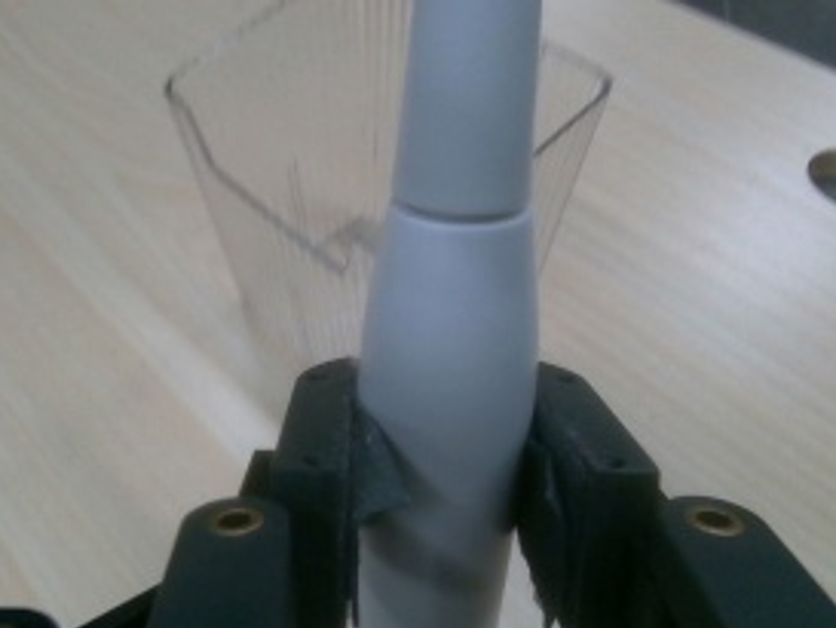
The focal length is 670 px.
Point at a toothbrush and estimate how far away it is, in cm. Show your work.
Pixel: (448, 329)
Endpoints: (362, 366), (537, 368)
Size in pixels = √((537 − 362)² + (368 − 366)²) = 175 px
Actual size ≈ 2.3 cm
Distance = focal length × actual size ÷ size in pixels = 670 × 2.3 ÷ 175 = 8.8 cm
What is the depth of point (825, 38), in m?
1.504
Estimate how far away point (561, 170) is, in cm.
19.4
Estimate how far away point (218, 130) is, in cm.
23.5
